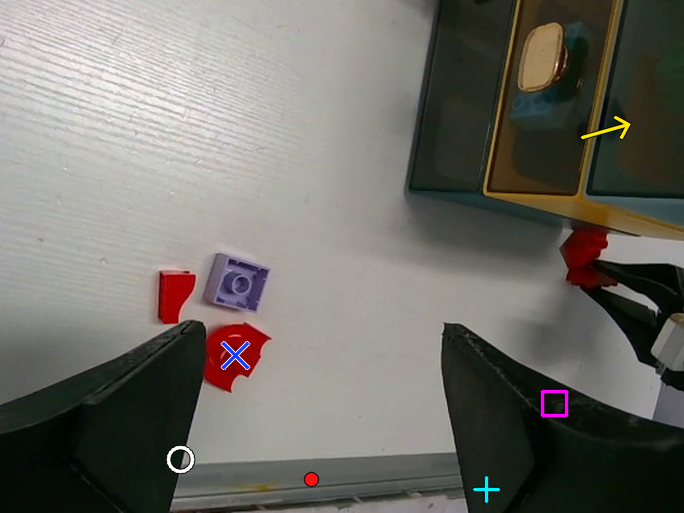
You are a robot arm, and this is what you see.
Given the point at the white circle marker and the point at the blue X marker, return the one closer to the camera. The point at the white circle marker.
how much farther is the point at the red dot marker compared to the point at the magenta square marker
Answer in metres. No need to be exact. 0.32 m.
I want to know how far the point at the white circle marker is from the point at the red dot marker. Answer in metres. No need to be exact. 0.30 m.
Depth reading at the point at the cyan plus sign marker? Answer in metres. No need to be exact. 0.10 m.
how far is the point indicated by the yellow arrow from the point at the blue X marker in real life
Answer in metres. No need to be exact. 0.27 m.
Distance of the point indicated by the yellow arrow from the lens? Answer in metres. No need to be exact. 0.26 m.
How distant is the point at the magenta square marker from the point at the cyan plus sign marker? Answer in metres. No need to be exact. 0.03 m.
